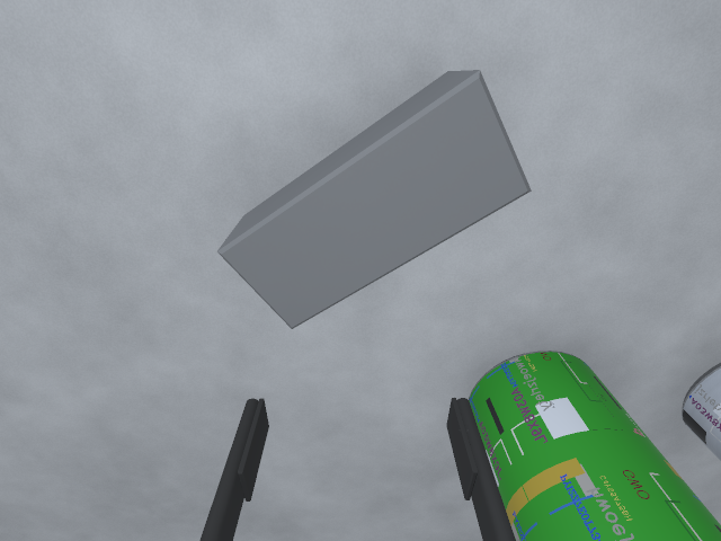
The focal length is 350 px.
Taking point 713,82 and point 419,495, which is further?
point 419,495

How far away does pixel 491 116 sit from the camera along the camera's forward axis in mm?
101

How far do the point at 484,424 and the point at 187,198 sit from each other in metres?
0.180

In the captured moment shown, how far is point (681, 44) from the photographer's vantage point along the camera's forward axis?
12.8cm

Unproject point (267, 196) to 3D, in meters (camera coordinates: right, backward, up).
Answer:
(-0.039, -0.150, 0.031)

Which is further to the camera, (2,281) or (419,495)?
(419,495)

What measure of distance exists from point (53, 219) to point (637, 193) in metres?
0.252

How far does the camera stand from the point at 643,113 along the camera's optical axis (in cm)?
13.8

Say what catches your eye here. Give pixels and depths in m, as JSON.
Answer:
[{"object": "block", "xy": [380, 200], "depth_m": 0.112}, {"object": "can", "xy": [578, 458], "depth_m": 0.141}]

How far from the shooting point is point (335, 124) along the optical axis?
137mm

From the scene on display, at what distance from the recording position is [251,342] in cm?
18.7

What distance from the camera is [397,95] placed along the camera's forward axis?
133 millimetres

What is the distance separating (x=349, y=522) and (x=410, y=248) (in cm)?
25.8

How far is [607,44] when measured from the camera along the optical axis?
0.127 meters

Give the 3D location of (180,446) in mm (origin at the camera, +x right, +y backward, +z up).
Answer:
(-115, -226, -113)

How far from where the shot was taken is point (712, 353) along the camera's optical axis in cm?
20.1

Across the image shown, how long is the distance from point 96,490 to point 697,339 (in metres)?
0.391
